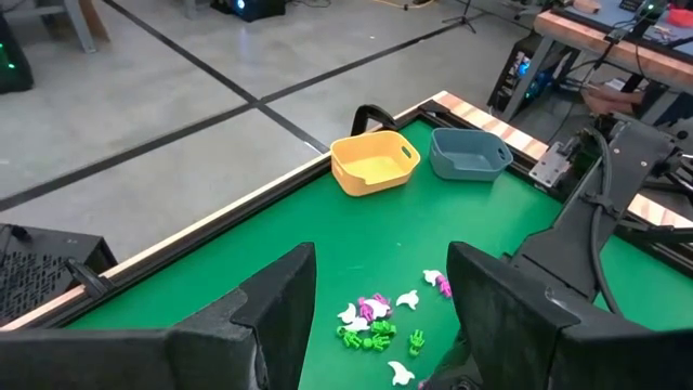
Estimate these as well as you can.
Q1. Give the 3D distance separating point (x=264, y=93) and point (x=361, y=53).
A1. 1198 mm

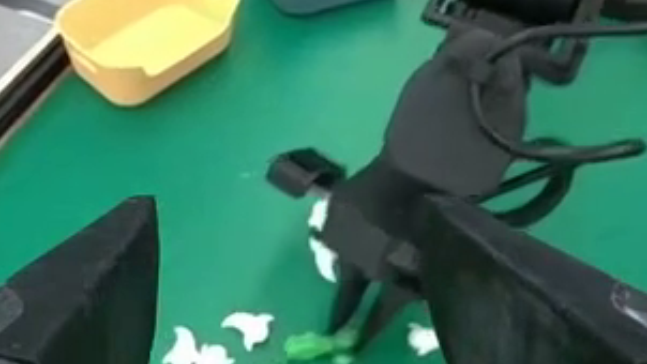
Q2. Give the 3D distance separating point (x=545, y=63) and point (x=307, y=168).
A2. 165 mm

